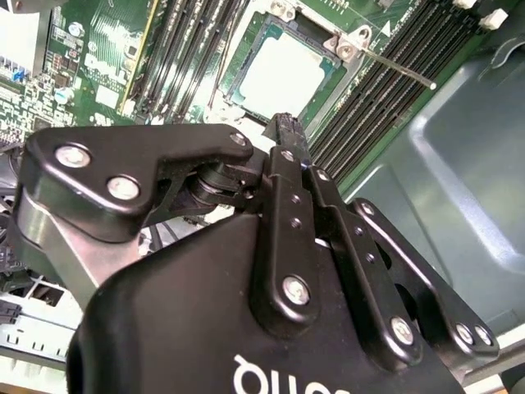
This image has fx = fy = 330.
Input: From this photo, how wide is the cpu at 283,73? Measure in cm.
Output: roughly 4.2 cm
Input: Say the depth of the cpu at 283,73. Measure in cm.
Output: roughly 19.6 cm
